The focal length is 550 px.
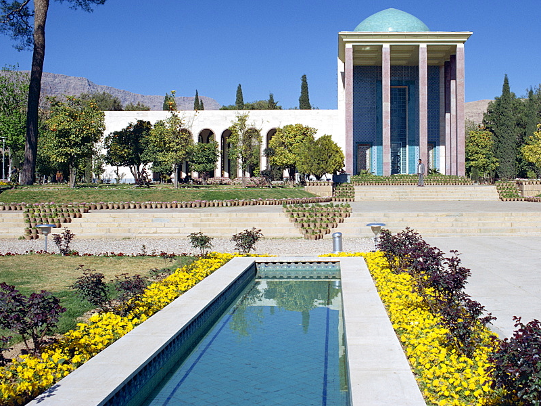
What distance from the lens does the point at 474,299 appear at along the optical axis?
7124 mm

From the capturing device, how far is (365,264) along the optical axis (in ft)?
31.6

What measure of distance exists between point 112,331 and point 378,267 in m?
4.96

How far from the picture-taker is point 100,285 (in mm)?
6547

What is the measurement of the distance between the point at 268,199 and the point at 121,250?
9309 millimetres

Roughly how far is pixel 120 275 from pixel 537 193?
23162mm

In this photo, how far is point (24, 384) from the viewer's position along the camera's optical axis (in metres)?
3.86

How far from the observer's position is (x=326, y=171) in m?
27.9

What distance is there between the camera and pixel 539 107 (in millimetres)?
57516

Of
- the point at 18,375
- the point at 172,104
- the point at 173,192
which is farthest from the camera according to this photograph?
the point at 172,104

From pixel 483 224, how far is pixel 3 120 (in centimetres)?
3200

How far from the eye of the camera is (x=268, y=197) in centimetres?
2218

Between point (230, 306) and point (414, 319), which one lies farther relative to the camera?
point (230, 306)

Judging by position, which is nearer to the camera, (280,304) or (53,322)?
(53,322)

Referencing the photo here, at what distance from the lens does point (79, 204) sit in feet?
57.4

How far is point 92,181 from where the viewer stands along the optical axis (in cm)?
4573

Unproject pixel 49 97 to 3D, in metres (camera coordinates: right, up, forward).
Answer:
(-12.21, 5.83, 29.83)

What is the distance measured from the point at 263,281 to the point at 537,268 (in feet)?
15.2

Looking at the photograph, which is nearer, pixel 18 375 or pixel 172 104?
pixel 18 375

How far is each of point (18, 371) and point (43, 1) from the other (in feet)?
75.8

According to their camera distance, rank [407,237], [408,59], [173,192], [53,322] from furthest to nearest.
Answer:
1. [408,59]
2. [173,192]
3. [407,237]
4. [53,322]

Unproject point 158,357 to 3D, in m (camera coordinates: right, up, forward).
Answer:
(-0.96, -1.33, 4.71)

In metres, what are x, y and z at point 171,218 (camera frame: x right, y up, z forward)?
(-2.85, -0.46, 15.70)
